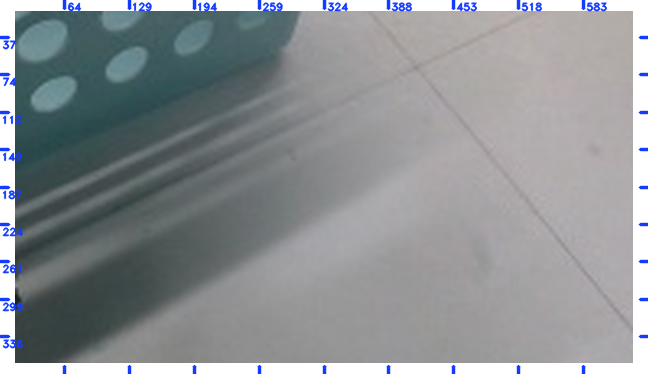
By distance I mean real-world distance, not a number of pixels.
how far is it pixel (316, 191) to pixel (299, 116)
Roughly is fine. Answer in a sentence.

It's about 2 centimeters.

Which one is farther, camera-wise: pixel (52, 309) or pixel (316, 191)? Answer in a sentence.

The more distant is pixel (316, 191).

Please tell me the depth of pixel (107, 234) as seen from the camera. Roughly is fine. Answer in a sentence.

Its depth is about 14 centimeters.

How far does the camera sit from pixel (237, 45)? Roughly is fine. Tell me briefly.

Estimated at 16 centimeters.

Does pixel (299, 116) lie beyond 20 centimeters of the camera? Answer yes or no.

No

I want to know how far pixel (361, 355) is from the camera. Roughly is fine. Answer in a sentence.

Its depth is about 14 centimeters.

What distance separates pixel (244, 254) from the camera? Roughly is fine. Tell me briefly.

Close to 15 centimeters.

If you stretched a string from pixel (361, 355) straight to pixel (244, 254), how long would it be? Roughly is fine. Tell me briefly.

Close to 3 centimeters.

